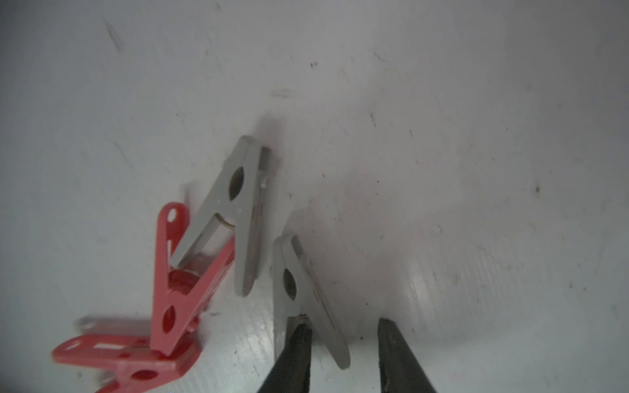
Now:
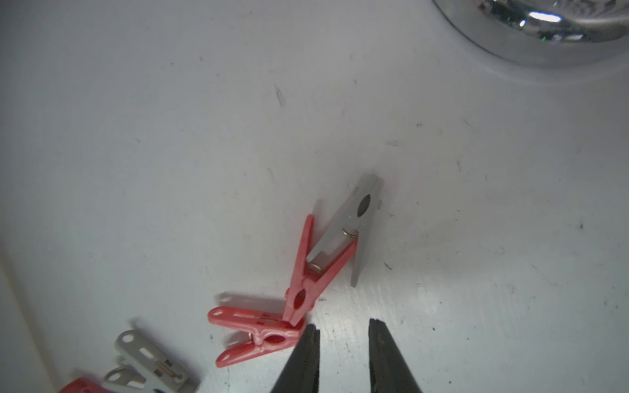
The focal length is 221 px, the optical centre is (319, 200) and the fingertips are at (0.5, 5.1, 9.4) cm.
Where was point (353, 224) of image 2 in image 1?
[226, 211]
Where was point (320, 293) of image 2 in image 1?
[195, 308]
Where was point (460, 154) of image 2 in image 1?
[374, 103]
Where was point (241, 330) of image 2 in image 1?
[99, 369]
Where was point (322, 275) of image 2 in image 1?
[195, 285]
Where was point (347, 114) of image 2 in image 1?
[211, 56]
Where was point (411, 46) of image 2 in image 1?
out of view
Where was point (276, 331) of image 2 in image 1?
[144, 365]
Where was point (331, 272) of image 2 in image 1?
[205, 279]
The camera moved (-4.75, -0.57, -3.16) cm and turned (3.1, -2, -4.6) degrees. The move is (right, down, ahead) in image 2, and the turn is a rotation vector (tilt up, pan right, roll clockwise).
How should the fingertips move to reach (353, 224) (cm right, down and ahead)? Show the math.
Match in image 1: (226, 211)
Lens distortion: small
With the camera's turn undone = (226, 211) rotated by (-3.1, 2, 4.6) degrees = (234, 216)
Disparity in x = 234 − 353 = -119 px
Pixels from centre = 234 − 319 = -85 px
Depth = (focal length × move right − pixels from centre × move ahead) / disparity = (221 × (-4.75) − (-85) × (-3.16)) / (-119) = (-1049.75 − 268.6) / (-119) = -1318.35 / (-119) = 11.1 cm
Right of the camera = (x − centre x) × depth / focal length = (353 − 319) × 11.1 / 221 = 1.7 cm
Down from the camera = (y − centre y) × depth / focal length = (224 − 200) × 11.1 / 221 = 1.2 cm
From the fingertips = (right, down, depth) − fingertips = (1.7, 1.2, 11.1) − (0.5, 5.1, 9.4) = (1.2, -3.9, 1.7) cm
If I closed now, would that point be between the fingertips? no
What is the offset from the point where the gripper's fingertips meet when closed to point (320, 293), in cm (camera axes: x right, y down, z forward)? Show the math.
Match in image 1: (195, 308)
Lens distortion: small
With the camera's turn undone = (195, 308) rotated by (-3.1, 2, 4.6) degrees = (193, 311)
Disparity in x = 193 − 320 = -127 px
Pixels from centre = 193 − 319 = -126 px
Depth = (focal length × move right − pixels from centre × move ahead) / disparity = (221 × (-4.75) − (-126) × (-3.16)) / (-127) = (-1049.75 − 398.16) / (-127) = -1447.91 / (-127) = 11.4 cm
Right of the camera ≈ 0.0 cm
Down from the camera ≈ 4.5 cm
From the fingertips = (right, down, depth) − fingertips = (0.0, 4.5, 11.4) − (0.5, 5.1, 9.4) = (-0.5, -0.6, 2.0) cm
If I closed now, would that point be between the fingertips? no
